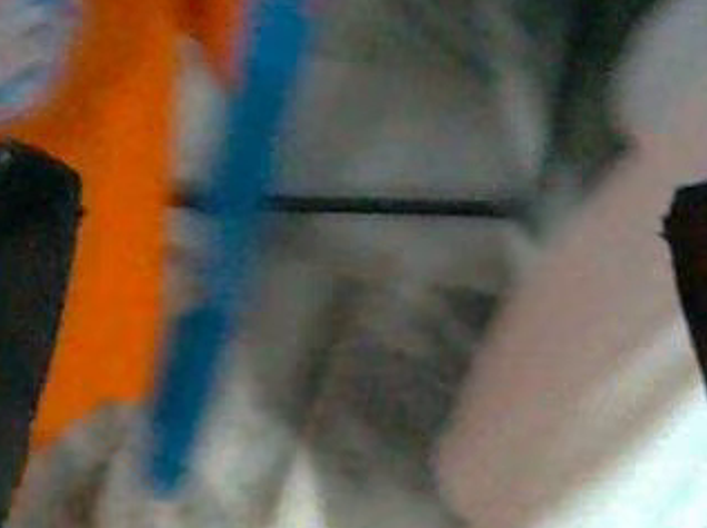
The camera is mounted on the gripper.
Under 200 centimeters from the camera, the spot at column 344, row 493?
Yep.
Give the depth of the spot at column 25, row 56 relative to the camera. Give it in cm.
Approx. 33.1 centimeters.
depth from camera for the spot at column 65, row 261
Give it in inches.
Approx. 3.8 inches.
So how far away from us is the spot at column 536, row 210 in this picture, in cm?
Approx. 92.4 centimeters.
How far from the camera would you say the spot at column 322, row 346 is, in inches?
Approx. 33.8 inches.
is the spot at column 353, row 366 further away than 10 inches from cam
Yep.
